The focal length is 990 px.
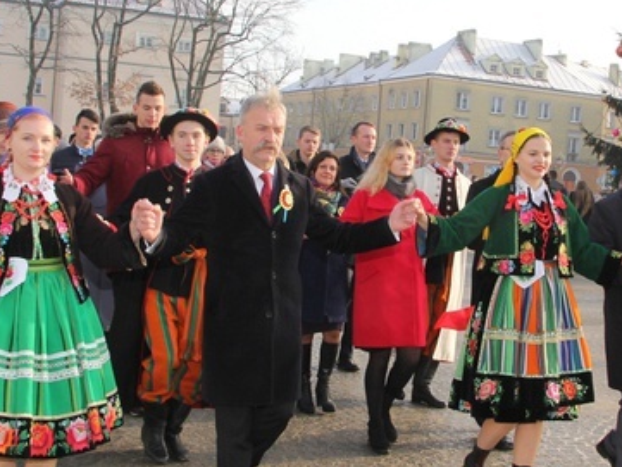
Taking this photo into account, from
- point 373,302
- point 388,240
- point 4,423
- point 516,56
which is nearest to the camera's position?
point 4,423

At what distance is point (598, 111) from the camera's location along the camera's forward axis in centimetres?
7813

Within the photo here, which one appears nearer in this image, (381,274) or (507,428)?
(507,428)

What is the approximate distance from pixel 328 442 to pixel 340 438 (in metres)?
0.13

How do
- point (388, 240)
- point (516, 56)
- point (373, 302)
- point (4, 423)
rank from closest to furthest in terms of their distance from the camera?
1. point (4, 423)
2. point (388, 240)
3. point (373, 302)
4. point (516, 56)

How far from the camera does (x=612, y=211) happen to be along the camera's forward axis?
5.21 meters

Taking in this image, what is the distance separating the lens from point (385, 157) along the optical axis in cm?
628

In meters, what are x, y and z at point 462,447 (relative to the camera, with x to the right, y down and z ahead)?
(0.95, 1.33, 6.16)

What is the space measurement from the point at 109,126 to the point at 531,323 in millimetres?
3168

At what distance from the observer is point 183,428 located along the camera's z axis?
21.0 ft

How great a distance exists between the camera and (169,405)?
567cm

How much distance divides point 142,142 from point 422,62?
235 ft

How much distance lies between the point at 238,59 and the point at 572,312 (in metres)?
45.1

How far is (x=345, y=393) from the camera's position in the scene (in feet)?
25.1

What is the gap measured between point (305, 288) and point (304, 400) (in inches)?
31.2

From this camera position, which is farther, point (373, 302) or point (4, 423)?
point (373, 302)

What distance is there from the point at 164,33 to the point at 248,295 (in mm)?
64187

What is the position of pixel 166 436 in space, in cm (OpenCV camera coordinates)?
(-81, 115, 572)

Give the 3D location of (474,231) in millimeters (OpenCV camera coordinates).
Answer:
(821, -8, 4915)

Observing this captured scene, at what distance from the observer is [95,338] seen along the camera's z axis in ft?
13.7

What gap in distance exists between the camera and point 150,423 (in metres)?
5.66

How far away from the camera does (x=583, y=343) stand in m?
4.88

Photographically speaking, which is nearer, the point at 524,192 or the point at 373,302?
the point at 524,192
